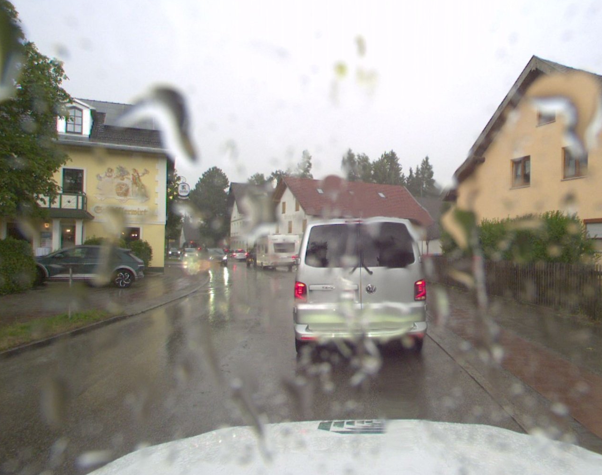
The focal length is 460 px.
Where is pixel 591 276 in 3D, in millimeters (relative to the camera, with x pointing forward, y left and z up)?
(8047, -5503, -726)

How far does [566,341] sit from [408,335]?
274 centimetres

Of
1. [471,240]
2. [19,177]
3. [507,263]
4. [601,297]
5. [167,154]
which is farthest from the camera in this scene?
[167,154]

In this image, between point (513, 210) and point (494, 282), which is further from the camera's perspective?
point (513, 210)

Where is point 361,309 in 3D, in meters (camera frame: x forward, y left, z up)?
(5.89, -0.83, -0.92)

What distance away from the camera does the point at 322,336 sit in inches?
232

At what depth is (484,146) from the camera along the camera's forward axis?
19484 millimetres

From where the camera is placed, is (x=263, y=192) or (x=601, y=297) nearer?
(x=601, y=297)

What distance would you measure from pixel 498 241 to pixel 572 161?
6.01 metres

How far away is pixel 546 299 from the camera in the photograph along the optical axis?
31.7 ft

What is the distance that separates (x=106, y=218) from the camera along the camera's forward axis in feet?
84.9

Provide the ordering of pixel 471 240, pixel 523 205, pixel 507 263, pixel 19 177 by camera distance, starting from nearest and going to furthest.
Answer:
pixel 507 263, pixel 19 177, pixel 471 240, pixel 523 205

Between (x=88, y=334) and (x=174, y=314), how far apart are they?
205 cm

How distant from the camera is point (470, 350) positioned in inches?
221

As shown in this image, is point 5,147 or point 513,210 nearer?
point 5,147

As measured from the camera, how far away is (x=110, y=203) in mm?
26002

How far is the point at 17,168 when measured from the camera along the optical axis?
12.9 m

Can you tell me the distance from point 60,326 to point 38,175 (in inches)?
192

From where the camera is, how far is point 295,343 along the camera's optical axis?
19.2 ft

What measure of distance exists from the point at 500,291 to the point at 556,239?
300 cm

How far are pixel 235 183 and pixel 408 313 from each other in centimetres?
7304

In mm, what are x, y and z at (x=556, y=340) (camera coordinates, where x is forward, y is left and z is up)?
(6566, -3920, -1560)

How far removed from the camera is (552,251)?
31.6ft
